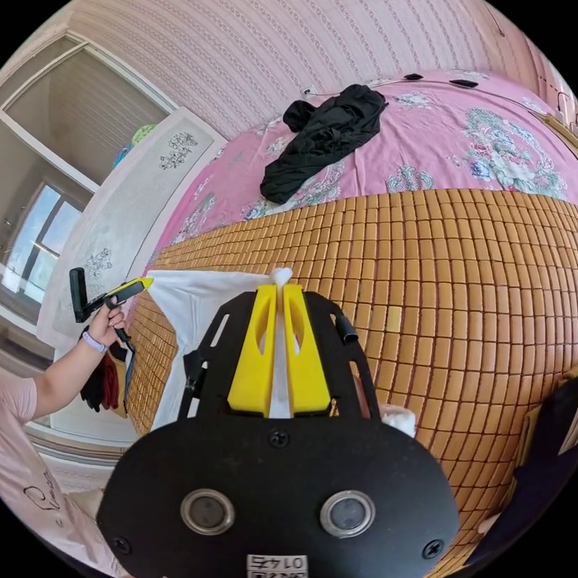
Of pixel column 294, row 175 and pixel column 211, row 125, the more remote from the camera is pixel column 211, row 125.
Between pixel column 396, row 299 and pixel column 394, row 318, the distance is 1.0 inches.
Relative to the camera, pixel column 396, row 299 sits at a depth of 9.7 inches.
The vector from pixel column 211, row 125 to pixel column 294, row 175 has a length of 52.1 inches.
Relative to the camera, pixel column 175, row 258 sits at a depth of 29.5 inches.
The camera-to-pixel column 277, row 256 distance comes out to 16.3 inches.
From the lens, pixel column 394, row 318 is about 9.5 inches away.
